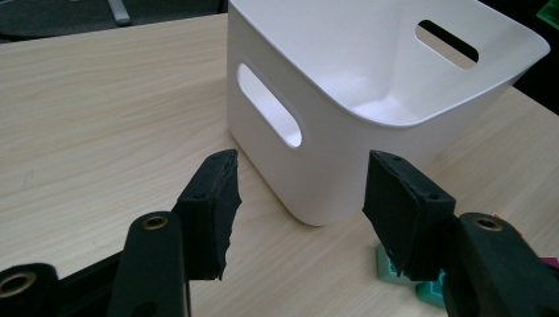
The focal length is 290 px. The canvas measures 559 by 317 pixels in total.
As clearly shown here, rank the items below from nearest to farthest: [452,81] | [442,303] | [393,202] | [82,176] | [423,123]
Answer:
[393,202] → [423,123] → [442,303] → [82,176] → [452,81]

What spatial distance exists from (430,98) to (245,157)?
244 mm

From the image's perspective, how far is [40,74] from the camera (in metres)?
0.327

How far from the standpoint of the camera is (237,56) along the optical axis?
0.223 meters

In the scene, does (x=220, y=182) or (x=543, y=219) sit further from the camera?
(x=543, y=219)

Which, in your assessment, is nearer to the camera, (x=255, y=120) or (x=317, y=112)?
(x=317, y=112)

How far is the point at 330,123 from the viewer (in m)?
0.163

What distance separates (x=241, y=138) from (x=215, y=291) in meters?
0.138

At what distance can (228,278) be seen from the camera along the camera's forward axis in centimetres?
22.7

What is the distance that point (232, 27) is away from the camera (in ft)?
0.700

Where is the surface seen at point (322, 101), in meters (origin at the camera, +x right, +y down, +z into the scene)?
(0.025, -0.032, 0.159)

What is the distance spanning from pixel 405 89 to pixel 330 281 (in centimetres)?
27.6

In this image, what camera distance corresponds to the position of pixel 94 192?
0.824 ft

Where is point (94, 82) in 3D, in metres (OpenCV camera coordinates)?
(-0.216, -0.088, 0.333)

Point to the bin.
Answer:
[343, 99]

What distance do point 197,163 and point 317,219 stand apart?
0.432ft

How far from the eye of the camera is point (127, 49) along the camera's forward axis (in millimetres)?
381

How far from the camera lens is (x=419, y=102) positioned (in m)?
0.372
